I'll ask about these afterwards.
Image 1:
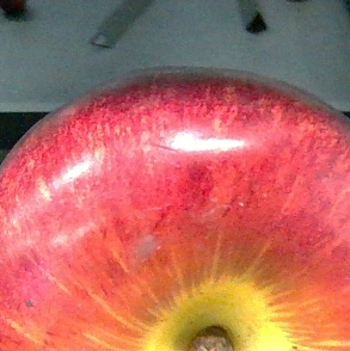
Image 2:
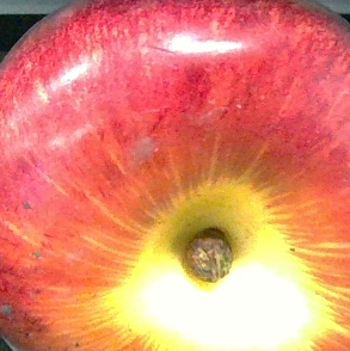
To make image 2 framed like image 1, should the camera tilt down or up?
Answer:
up
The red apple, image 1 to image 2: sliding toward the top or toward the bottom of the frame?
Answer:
toward the top
